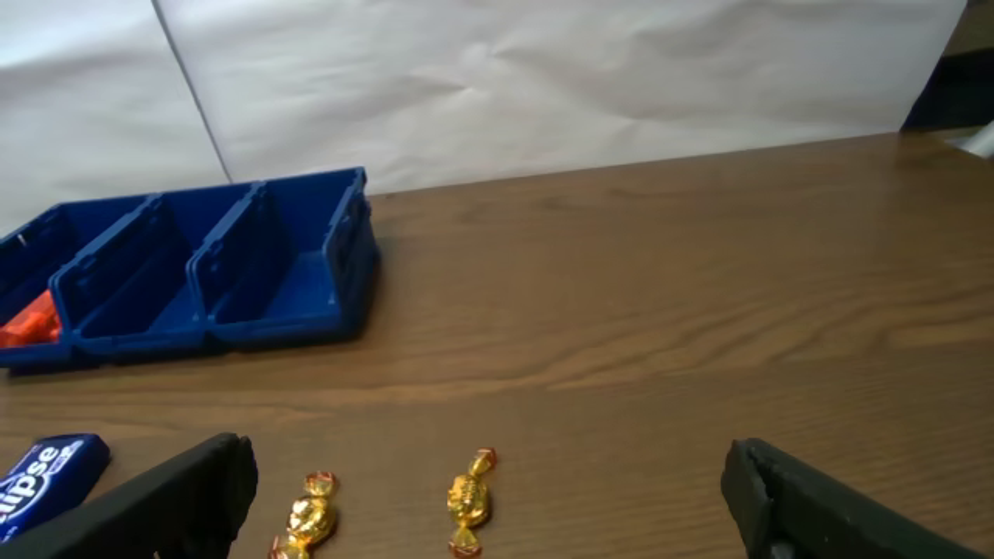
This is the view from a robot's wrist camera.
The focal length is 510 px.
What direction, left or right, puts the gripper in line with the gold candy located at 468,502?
left
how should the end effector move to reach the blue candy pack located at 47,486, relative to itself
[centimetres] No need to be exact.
24 left / 15 down / 11 forward
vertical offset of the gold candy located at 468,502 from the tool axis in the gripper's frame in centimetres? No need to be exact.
14 down
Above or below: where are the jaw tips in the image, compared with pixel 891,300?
below
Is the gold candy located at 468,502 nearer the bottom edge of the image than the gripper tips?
yes
